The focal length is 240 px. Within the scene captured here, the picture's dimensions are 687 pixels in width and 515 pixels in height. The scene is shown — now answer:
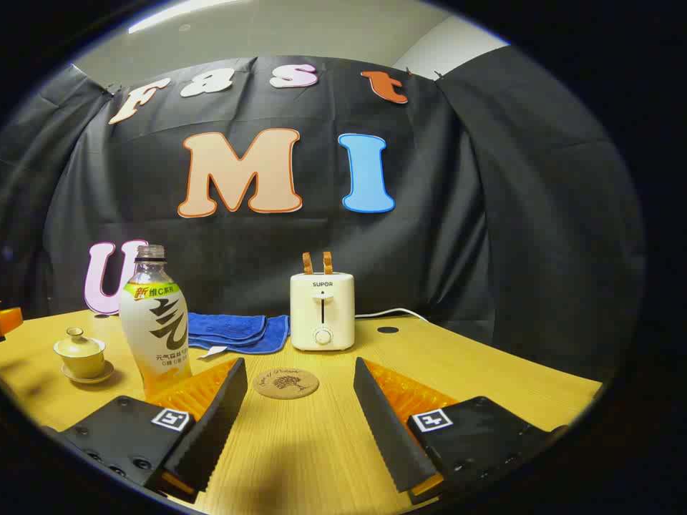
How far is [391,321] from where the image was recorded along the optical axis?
1.977 ft

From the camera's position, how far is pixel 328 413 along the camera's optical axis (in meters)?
0.205

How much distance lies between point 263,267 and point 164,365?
1.622 ft

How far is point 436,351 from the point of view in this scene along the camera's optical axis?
37.6cm

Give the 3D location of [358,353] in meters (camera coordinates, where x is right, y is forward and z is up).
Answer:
(0.034, 0.390, -0.200)

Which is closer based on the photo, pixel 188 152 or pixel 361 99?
pixel 188 152

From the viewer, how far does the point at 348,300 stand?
16.42 inches

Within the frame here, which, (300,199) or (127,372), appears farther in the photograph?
(300,199)

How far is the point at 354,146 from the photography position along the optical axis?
672 mm

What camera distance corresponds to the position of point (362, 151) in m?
0.675

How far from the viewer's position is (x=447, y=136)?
690 millimetres

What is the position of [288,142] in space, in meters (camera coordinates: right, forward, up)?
(-0.159, 0.625, 0.413)

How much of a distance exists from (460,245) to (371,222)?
0.944ft

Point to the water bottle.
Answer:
[154,321]

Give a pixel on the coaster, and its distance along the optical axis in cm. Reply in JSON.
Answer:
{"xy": [285, 383], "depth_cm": 26.8}

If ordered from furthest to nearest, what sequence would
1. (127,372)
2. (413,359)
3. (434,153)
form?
1. (434,153)
2. (413,359)
3. (127,372)

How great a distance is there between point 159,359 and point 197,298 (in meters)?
0.517

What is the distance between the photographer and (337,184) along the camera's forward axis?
0.655 meters

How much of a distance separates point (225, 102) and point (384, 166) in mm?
646

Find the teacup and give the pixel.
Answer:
[80, 354]
